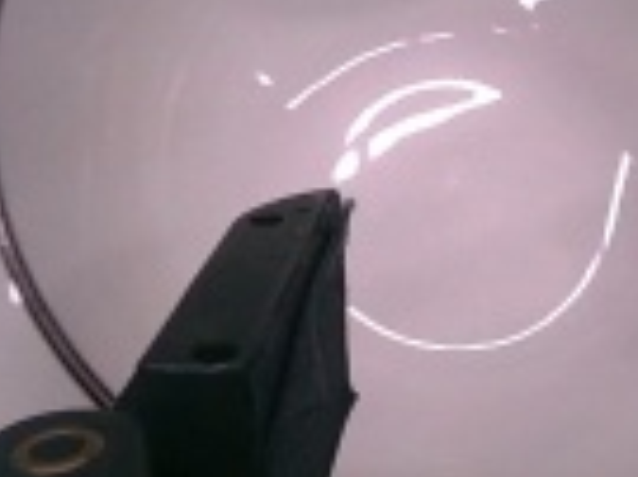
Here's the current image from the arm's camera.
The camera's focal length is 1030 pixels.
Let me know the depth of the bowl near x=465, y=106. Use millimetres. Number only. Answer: 181
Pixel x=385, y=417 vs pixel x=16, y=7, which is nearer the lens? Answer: pixel x=16, y=7
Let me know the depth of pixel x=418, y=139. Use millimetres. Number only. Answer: 180
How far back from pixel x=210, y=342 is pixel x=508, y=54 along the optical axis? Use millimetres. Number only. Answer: 102
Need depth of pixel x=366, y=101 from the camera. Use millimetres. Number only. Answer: 181
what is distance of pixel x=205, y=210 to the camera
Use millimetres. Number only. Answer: 177
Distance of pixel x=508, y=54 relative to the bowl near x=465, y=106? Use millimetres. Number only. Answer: 12
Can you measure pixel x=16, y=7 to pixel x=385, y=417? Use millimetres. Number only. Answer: 83
